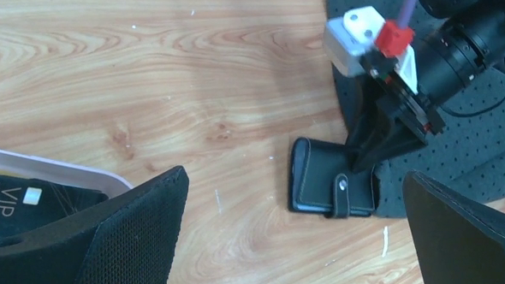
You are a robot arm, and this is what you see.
Relative to the jaws, the side-to-side position of the card holder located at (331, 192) is 1.3 in right.
The left-right offset of the black card located at (24, 203) with respect to the end effector is 7.4 in left.
The distance from the camera to the card holder comes out to 14.6 in.
